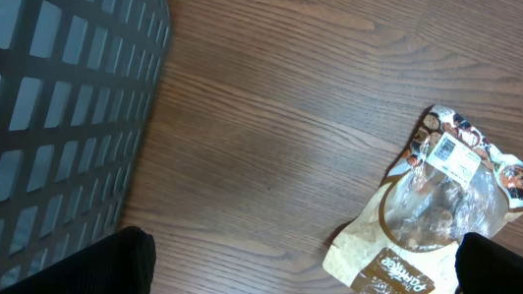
To hold on to the tan snack pouch for as long as possible while panning, which way should the camera go, right or left?
(a) right (b) left
(a)
Which way does the dark grid-walled basket located at (80, 23) travel if it's shoved inward, toward the photo's middle, right or left?
(a) left (b) right
(b)
After a pan to centre the tan snack pouch that stops halfway, on which side of centre does the tan snack pouch remain, right or left?
(a) left (b) right
(b)
